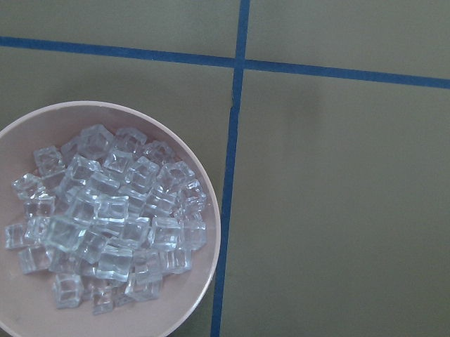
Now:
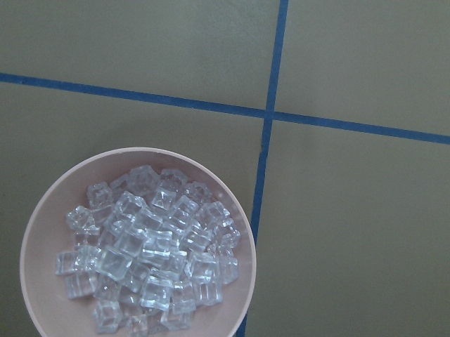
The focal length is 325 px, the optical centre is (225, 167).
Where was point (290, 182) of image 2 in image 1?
[265, 138]
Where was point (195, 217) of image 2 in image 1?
[157, 180]
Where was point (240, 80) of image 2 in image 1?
[204, 25]
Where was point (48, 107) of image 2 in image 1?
out of view
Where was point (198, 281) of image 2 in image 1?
[163, 249]
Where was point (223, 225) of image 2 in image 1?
[189, 186]
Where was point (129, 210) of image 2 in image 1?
[82, 175]
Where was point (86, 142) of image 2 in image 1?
[36, 104]
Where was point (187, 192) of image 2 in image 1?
[146, 152]
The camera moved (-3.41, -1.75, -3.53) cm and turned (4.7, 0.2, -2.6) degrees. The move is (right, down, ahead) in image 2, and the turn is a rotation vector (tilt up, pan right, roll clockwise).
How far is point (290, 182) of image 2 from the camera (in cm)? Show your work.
Same point in image 1: (265, 138)
Lens distortion: small
Without the rotation = (265, 138) rotated by (-4.7, -0.2, 2.6) degrees = (264, 167)
Disparity in x = 264 - 290 = -26 px
Pixels from centre = 264 - 225 = 39 px
Depth = (focal length * move right - pixels from centre * move ahead) / disparity = (325 * (-3.41) - 39 * (-3.53)) / (-26) = (-1108.25 - (-137.67)) / (-26) = -970.58 / (-26) = 37.3 cm
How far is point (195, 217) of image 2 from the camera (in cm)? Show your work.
Same point in image 1: (157, 180)
Lens distortion: small
Without the rotation = (157, 180) rotated by (-4.7, -0.2, 2.6) degrees = (154, 204)
Disparity in x = 154 - 195 = -41 px
Pixels from centre = 154 - 225 = -71 px
Depth = (focal length * move right - pixels from centre * move ahead) / disparity = (325 * (-3.41) - (-71) * (-3.53)) / (-41) = (-1108.25 - 250.63) / (-41) = -1358.88 / (-41) = 33.1 cm
